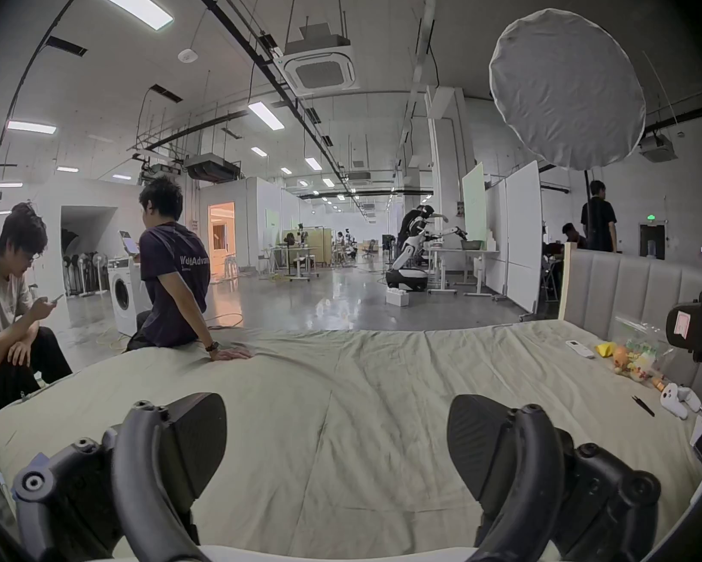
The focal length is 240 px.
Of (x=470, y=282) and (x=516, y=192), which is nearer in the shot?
(x=516, y=192)

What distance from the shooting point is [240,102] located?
13.950 ft

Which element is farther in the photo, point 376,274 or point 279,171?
point 279,171

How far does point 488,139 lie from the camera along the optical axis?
223.61 inches

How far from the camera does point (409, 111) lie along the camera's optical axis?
206.47 inches

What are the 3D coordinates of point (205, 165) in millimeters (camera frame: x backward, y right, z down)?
(-5394, -3930, -3166)

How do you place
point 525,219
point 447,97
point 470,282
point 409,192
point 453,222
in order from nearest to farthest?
point 525,219
point 447,97
point 470,282
point 453,222
point 409,192

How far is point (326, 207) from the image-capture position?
7384 mm

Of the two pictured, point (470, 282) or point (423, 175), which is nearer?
point (470, 282)

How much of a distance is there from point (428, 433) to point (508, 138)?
841.3cm

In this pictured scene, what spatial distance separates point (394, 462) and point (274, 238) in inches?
298.19

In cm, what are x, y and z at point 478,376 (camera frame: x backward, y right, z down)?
(-59.3, 36.0, 26.5)

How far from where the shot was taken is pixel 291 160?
285.71 inches

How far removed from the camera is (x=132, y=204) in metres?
4.659

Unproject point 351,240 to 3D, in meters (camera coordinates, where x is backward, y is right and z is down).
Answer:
(-7.000, 0.017, -1.160)

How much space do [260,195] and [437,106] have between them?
5.299 m

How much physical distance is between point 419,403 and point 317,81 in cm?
388.6

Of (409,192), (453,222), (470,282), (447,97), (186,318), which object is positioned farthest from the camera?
(409,192)

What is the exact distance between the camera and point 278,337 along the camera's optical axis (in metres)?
0.945

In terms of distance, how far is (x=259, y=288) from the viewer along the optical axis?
4.747m

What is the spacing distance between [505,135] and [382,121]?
381.3 centimetres

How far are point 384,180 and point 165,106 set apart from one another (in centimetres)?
690.6

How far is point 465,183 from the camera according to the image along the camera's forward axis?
13.508 feet
